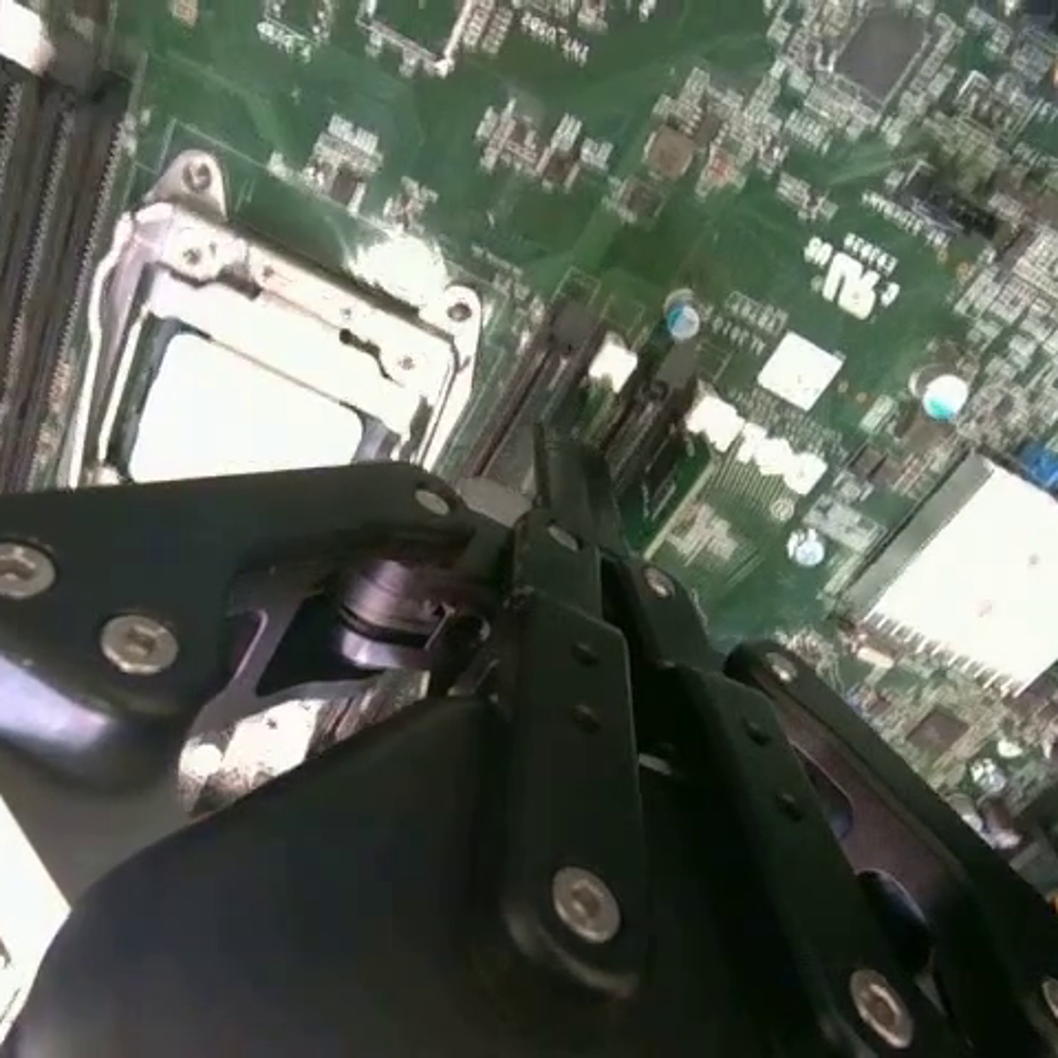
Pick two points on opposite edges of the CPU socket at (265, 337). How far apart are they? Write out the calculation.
Physical span ≈ 7.9 cm
Edge pixels: (90, 311), (471, 369)
Apparent span = √((471 − 90)² + (369 − 311)²) = 385 px
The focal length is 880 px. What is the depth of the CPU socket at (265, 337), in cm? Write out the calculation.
Distance from the camera = focal length × physical span / apparent span = 880 × 7.9 / 385 = 18.1 cm
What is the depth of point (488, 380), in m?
0.18
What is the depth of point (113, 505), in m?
0.09
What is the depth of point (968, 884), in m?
0.09
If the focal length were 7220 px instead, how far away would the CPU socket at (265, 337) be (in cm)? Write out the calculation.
Distance from the camera = focal length × physical span / apparent span = 7220 × 7.9 / 385 = 148.2 cm
